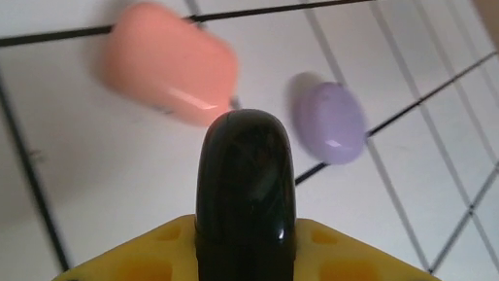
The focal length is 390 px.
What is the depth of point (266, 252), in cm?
6.9
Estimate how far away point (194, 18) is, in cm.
20.3
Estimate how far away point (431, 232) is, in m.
0.273
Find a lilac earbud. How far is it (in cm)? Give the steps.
Pixel: (331, 125)
Edge pixels: (316, 86), (345, 162)
Size in pixels = √((345 - 316)² + (162 - 86)²) = 81 px
Physical size ≈ 4.6 cm
Distance = focal length · physical size / size in pixels = 390 · 4.6 / 81 = 22.1 cm
